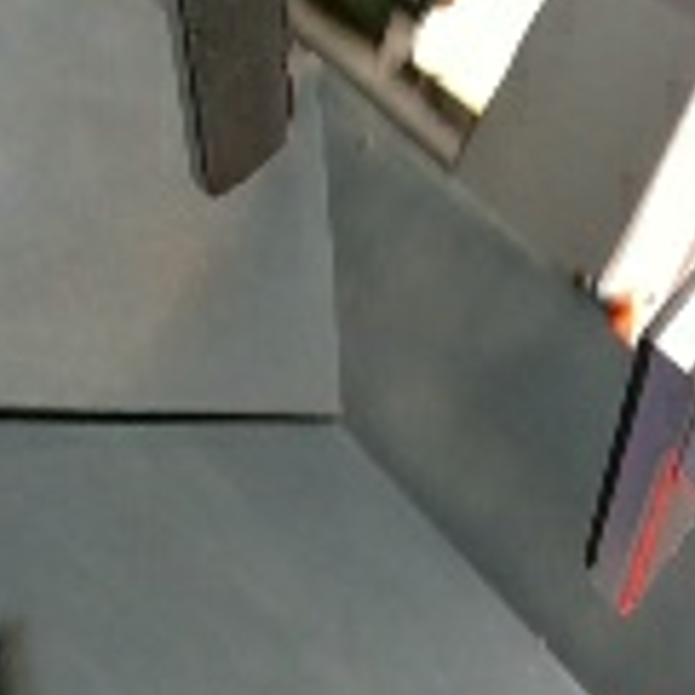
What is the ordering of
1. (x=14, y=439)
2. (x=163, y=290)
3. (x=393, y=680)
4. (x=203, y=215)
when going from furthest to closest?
(x=203, y=215) > (x=163, y=290) > (x=393, y=680) > (x=14, y=439)

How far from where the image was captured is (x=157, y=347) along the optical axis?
0.497 m

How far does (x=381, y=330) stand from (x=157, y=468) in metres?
0.229

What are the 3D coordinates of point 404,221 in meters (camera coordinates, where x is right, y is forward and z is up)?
(0.041, 0.649, 0.066)

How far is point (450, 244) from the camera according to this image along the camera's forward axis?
0.631 metres

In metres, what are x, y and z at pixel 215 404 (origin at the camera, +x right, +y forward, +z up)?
(-0.077, 0.531, -0.026)

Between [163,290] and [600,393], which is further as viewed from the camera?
[600,393]

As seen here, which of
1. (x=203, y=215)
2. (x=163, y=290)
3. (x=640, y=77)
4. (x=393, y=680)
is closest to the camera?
(x=393, y=680)

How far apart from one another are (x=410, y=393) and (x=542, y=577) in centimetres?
13.3

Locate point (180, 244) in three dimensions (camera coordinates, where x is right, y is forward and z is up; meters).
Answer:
(-0.095, 0.529, 0.043)

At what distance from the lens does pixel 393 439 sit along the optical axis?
0.627 meters

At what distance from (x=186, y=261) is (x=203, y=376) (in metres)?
0.051

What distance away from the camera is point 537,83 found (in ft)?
2.976

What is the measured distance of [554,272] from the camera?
0.601 metres

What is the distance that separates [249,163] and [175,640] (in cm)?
21.4

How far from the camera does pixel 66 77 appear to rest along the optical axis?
1.565ft

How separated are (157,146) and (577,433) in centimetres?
29.0

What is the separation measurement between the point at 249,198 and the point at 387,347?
0.125m

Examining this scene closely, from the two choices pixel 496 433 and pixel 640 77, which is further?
pixel 640 77

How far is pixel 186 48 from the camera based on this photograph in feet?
0.550

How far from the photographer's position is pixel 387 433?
630 mm

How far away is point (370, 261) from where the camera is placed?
0.656 m

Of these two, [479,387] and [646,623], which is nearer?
[646,623]
